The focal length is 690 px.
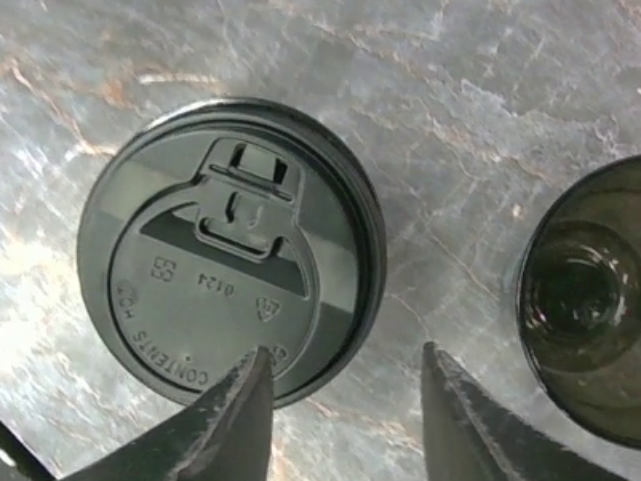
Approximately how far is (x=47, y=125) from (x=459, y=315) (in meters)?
0.197

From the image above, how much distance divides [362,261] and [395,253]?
0.110m

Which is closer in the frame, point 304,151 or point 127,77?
point 304,151

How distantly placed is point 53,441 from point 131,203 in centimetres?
16.1

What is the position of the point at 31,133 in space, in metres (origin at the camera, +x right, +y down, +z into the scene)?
(-0.125, -0.046, 0.309)

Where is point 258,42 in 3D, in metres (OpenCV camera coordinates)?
(-0.026, -0.085, 0.306)

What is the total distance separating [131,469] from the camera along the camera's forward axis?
0.083 metres

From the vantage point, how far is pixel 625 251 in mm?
285

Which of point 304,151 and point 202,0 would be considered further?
point 202,0

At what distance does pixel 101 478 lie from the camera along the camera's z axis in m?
0.080

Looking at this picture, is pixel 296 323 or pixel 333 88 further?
pixel 333 88

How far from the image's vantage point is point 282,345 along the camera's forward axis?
19.3 centimetres

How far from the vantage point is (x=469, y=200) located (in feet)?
0.974

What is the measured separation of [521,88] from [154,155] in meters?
0.176

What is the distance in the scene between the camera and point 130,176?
0.191 meters

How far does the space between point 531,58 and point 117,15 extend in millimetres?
180

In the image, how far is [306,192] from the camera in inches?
7.34

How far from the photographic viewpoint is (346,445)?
0.964 feet

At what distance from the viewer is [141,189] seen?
0.191 meters

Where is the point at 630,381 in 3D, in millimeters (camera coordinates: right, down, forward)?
(120, 54, 258)

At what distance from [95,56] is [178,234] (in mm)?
152
